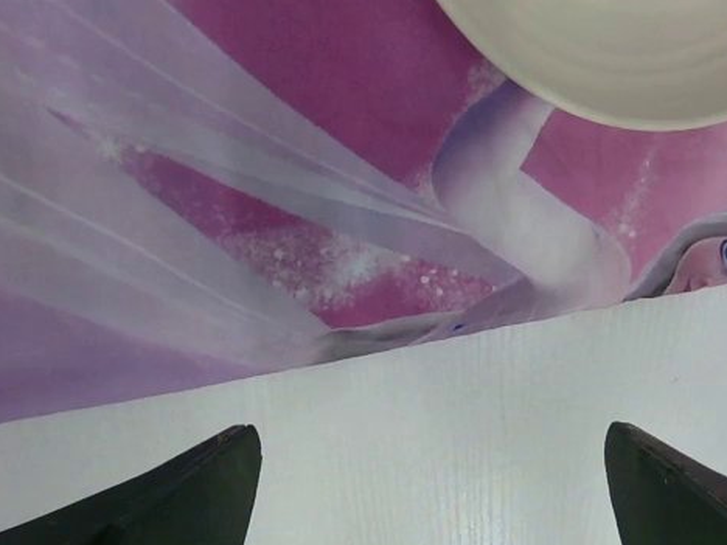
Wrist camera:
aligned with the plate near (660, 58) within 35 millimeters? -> no
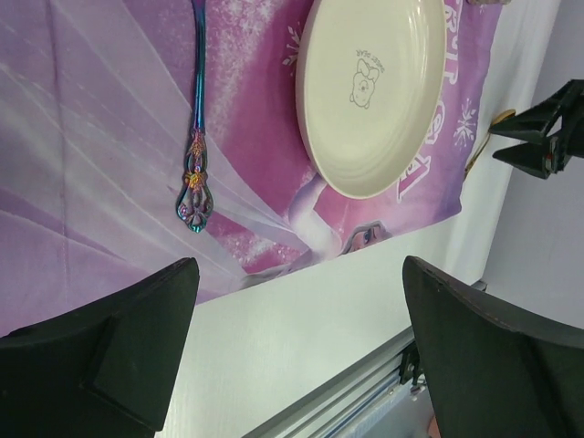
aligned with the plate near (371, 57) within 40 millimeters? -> no
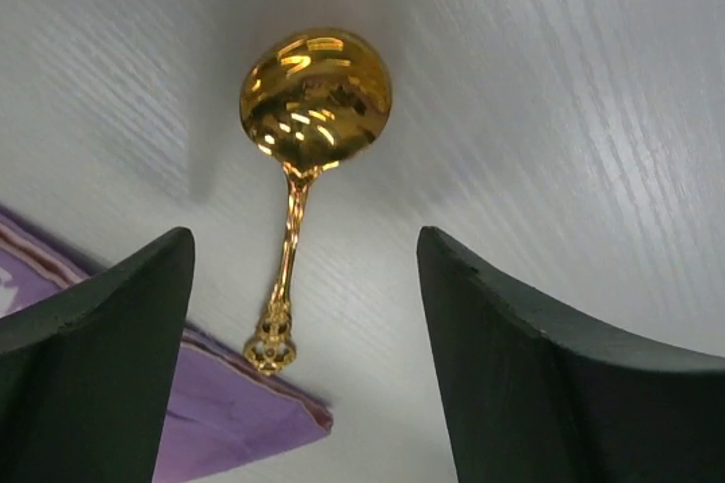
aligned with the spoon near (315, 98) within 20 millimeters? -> no
